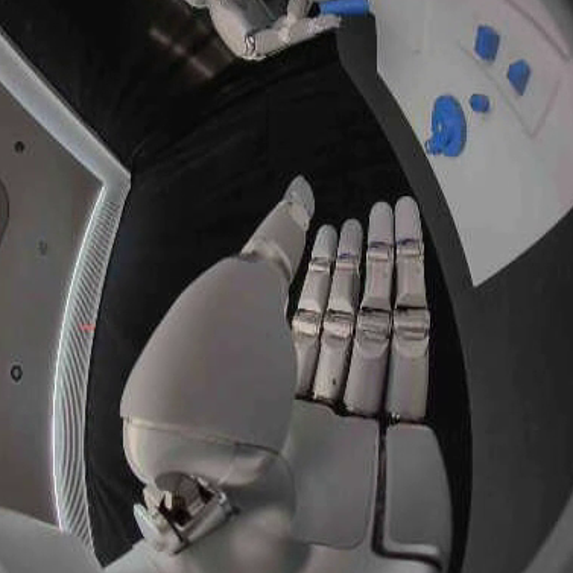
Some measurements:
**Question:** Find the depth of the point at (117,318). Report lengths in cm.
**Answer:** 102.2 cm

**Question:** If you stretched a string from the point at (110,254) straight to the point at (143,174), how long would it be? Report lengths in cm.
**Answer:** 57.9 cm

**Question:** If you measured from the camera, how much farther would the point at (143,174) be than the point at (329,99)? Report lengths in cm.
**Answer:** 50.8 cm

